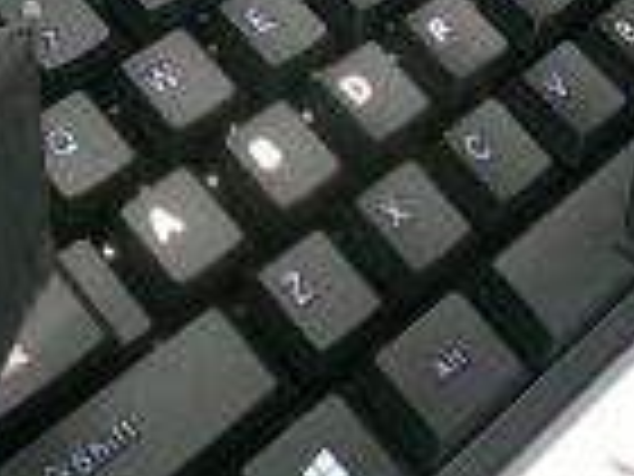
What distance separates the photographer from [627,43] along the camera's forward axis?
16.6cm

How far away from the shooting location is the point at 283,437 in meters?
0.13

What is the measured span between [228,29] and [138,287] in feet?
0.14

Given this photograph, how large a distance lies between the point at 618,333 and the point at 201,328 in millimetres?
64

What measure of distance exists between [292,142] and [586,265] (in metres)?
0.05

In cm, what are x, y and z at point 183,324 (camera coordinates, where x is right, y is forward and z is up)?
(-1.9, 13.8, -1.2)

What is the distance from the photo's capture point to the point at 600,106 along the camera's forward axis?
0.526 feet

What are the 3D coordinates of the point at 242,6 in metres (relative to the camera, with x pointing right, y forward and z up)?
(-0.012, 0.154, 0.037)

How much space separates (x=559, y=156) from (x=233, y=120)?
53 mm

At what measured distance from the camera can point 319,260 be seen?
0.462 feet

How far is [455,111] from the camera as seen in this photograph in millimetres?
159

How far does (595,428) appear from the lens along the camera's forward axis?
6.26 inches

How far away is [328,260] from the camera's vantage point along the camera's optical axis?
141 millimetres

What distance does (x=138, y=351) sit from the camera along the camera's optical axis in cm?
13.6

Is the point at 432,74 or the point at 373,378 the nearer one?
the point at 373,378

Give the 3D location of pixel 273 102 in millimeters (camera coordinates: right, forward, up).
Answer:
(-7, 153, 21)

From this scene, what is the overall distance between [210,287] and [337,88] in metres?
0.04

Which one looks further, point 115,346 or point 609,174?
point 609,174

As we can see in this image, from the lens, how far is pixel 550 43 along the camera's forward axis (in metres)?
0.17

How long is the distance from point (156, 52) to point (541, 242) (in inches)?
2.56
